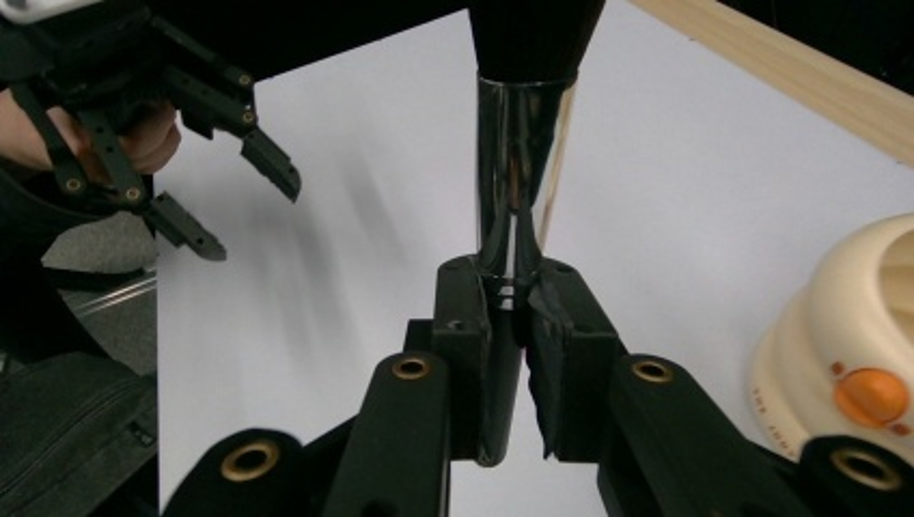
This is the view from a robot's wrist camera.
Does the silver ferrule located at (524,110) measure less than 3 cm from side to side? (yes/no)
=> yes
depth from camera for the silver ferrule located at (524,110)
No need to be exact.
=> approx. 0.07 m
